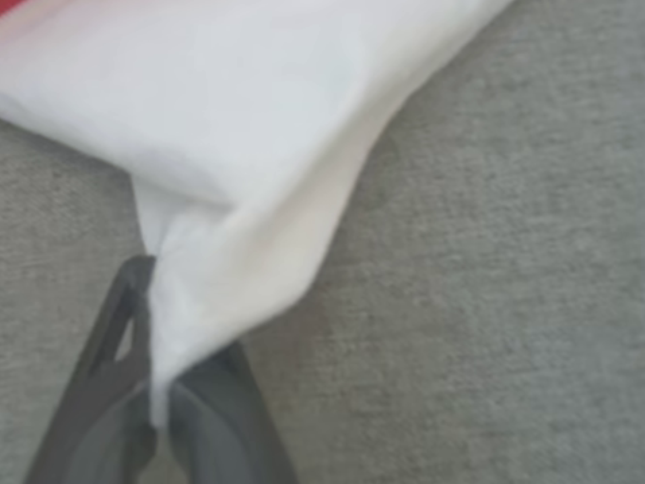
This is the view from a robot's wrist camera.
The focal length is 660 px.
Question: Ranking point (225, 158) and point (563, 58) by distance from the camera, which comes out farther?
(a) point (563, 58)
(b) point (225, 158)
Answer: a

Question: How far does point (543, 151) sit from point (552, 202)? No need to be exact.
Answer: 1 centimeter

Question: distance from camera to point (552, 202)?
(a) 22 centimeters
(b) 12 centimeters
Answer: b

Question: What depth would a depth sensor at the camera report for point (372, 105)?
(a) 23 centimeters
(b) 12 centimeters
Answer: b

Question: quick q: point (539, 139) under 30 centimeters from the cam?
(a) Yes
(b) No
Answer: a

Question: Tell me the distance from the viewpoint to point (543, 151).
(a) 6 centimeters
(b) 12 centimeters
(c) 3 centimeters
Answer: b

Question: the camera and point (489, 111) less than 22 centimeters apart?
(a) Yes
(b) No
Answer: a

